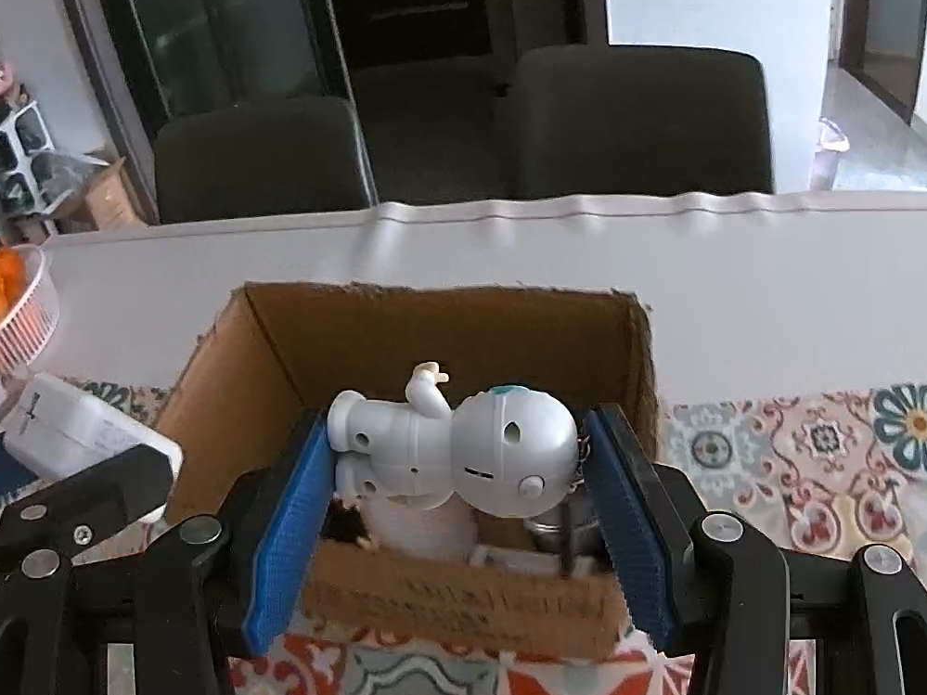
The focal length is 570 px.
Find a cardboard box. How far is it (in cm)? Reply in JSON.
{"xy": [281, 346], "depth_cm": 35.9}
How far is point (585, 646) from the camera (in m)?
0.234
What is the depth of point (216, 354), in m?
0.306
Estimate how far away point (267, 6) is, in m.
1.464
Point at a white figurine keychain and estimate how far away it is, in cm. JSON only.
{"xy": [508, 446], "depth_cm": 10.1}
